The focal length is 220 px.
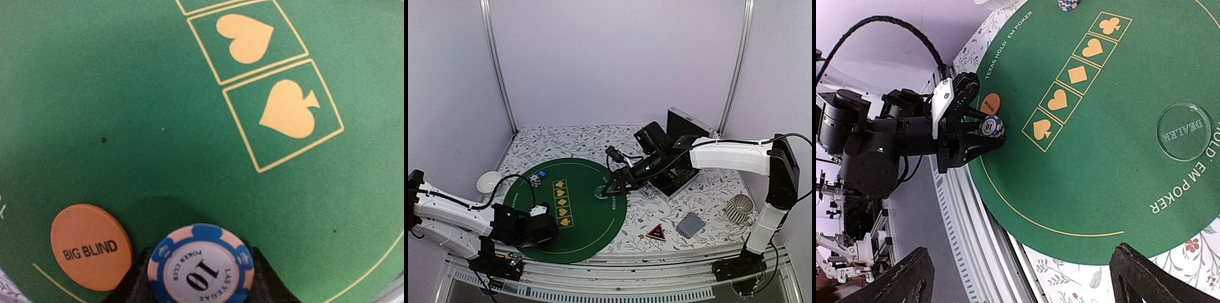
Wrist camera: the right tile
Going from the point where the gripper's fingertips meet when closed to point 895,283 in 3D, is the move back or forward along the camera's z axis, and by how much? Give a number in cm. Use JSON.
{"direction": "back", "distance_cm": 3.1}

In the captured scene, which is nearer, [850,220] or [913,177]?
[913,177]

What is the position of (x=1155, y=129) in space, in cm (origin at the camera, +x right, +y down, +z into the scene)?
(14.4, -2.2, 19.6)

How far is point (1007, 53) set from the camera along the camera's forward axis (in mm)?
382

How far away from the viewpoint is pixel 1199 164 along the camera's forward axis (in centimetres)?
15.9

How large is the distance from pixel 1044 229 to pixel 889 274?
0.724ft

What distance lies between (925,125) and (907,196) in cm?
39.4

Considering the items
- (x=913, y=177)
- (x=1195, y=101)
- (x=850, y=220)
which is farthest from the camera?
(x=850, y=220)

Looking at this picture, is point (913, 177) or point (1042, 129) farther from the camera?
point (913, 177)

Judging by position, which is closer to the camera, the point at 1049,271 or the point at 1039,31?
the point at 1049,271

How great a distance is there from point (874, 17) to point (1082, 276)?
0.683 m

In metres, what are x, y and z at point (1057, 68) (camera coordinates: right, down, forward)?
(0.057, -0.120, 0.296)

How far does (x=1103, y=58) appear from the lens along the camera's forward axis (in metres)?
0.250

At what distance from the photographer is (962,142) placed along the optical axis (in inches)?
10.97

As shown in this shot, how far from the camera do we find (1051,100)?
0.293 metres

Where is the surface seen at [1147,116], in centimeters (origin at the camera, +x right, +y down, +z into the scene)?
(14.0, -3.6, 20.3)

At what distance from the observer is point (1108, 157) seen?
227mm

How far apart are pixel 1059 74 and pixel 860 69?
571 millimetres

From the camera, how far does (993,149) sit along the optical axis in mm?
339

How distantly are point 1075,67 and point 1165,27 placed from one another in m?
0.139

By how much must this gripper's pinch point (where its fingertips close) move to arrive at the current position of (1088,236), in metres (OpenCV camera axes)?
(0.077, 0.046, 0.129)

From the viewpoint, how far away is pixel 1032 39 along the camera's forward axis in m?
0.343

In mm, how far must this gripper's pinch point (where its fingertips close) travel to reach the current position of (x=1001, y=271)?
243

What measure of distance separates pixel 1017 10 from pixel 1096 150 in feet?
1.140

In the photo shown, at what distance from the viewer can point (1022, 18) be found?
1.233 feet

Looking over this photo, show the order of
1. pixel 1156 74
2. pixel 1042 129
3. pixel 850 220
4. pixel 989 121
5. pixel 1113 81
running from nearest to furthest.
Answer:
1. pixel 1156 74
2. pixel 1113 81
3. pixel 1042 129
4. pixel 989 121
5. pixel 850 220

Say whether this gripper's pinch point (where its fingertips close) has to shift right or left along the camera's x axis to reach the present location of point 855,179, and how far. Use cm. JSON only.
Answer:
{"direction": "left", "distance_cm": 17.8}
